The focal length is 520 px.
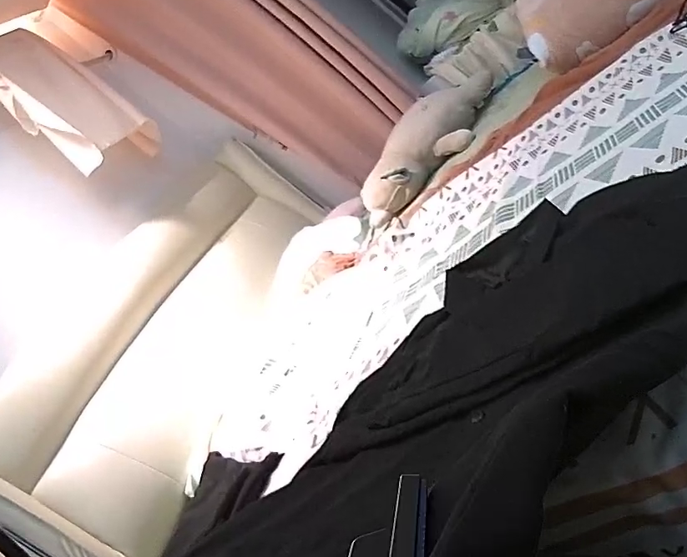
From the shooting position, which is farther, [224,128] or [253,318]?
[224,128]

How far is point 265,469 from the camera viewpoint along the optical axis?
87.4 centimetres

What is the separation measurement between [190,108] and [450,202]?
5.221ft

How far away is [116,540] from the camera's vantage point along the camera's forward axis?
1048mm

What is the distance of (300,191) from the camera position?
230.2 cm

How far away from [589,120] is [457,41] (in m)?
1.246

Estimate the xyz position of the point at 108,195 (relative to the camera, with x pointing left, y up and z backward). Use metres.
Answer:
(0.913, 0.347, -1.897)

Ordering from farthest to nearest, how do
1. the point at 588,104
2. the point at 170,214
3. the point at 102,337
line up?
the point at 170,214
the point at 102,337
the point at 588,104

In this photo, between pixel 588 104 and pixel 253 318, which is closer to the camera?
pixel 588 104

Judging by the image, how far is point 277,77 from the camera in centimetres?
206.0

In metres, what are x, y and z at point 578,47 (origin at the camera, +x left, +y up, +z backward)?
(-0.548, 0.601, -1.138)

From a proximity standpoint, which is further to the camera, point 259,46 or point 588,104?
point 259,46

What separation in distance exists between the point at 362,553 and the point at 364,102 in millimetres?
2048

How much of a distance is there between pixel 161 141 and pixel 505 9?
149.0 cm

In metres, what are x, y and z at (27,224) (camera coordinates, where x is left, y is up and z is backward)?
(1.127, 0.236, -1.633)

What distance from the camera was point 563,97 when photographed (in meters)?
1.064

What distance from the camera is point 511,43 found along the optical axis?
1.758m

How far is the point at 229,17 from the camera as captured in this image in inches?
75.84

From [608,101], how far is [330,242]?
1125mm

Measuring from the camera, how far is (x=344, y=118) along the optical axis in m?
2.085

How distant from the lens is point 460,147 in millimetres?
1566

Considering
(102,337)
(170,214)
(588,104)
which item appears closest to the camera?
(588,104)

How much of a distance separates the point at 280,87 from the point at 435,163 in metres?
0.828
